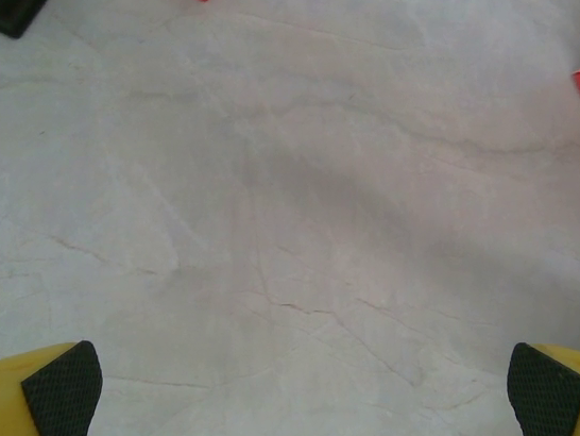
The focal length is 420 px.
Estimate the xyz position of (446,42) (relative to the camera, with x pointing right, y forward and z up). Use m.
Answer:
(0.103, 0.267, 0.115)

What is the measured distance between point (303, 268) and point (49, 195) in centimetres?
12.7

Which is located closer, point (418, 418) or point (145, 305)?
point (145, 305)

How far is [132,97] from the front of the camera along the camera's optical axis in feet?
0.70

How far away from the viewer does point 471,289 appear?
0.790 feet

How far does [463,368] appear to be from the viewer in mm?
232

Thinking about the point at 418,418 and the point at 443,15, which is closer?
the point at 418,418

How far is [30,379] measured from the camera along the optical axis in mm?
74

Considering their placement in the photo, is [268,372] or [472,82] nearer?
[268,372]

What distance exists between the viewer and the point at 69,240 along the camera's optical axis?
19.5 centimetres

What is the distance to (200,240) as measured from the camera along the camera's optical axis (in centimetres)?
20.9

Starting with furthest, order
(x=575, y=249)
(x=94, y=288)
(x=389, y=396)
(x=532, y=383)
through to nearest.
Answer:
(x=575, y=249) > (x=389, y=396) > (x=94, y=288) > (x=532, y=383)

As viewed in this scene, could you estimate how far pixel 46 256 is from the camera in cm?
19.2

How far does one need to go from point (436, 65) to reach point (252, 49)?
118 millimetres

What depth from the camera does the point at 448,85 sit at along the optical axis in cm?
26.1

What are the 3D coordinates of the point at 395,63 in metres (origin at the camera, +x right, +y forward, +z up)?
(0.066, 0.255, 0.096)

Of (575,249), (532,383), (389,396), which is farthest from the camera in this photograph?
(575,249)

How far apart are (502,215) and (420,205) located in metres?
0.06

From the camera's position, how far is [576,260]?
263 millimetres

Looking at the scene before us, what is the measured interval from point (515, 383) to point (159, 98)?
19.8 centimetres

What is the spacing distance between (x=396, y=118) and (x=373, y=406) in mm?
162

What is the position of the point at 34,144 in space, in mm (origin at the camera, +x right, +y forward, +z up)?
(-121, 198, 35)
